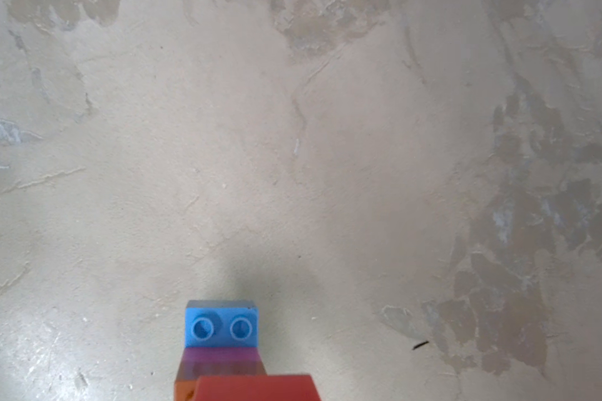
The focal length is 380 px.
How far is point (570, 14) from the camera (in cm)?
25.0
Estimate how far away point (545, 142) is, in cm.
24.8
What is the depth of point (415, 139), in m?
0.236
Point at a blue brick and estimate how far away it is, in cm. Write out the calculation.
Location: (218, 323)
Edges: (185, 324), (257, 324)
Size in pixels = 257 − 185 = 72 px
Actual size ≈ 3.3 cm
Depth = focal length × actual size / size in pixels = 380 × 3.3 / 72 = 17.4 cm
